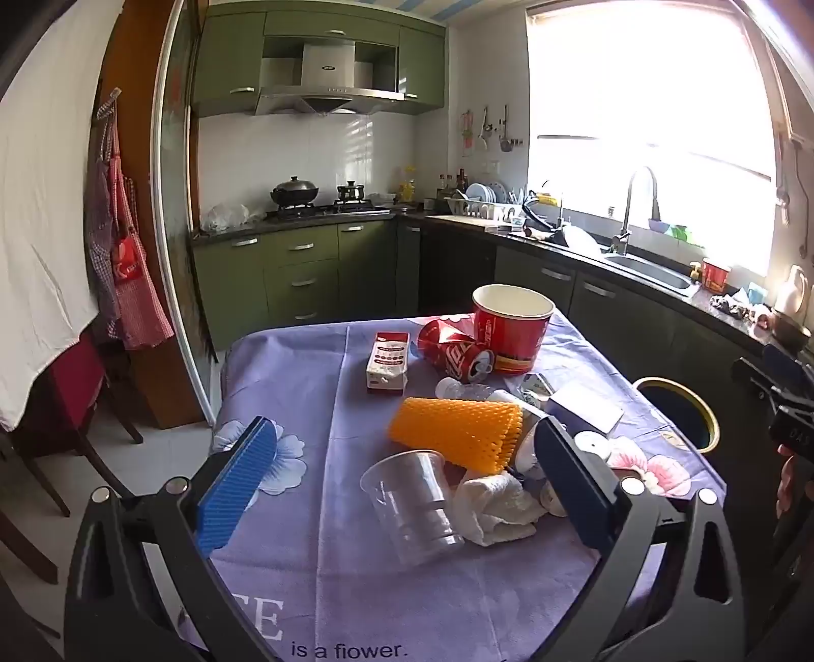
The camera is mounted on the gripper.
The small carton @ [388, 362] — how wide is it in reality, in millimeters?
In reality, the small carton @ [388, 362] is 54 millimeters wide.
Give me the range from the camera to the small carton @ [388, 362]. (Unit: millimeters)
From where the picture was taken, the small carton @ [388, 362] is about 437 millimeters away.
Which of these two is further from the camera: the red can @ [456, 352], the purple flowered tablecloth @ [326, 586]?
Comparing the purple flowered tablecloth @ [326, 586] and the red can @ [456, 352], the more distant object is the red can.
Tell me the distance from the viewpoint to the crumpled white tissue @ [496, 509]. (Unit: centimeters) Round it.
The estimated depth of the crumpled white tissue @ [496, 509] from the camera is 24 centimeters.
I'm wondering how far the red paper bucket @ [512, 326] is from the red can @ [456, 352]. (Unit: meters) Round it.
The distance separating the red can @ [456, 352] and the red paper bucket @ [512, 326] is roughly 0.09 meters.
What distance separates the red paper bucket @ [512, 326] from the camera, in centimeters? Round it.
The camera is separated from the red paper bucket @ [512, 326] by 42 centimeters.
